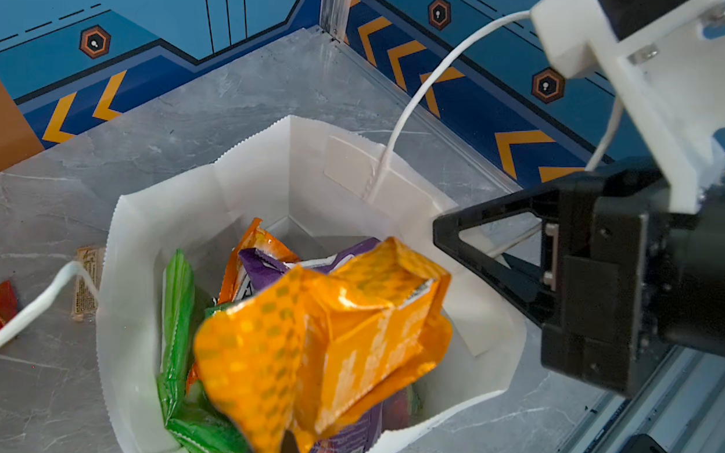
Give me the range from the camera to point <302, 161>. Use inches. 10.8 in
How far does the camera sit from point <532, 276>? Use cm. 22.2 cm
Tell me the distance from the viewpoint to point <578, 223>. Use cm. 17.5 cm
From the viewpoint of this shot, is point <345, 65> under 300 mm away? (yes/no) no
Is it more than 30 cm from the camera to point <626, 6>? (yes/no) no
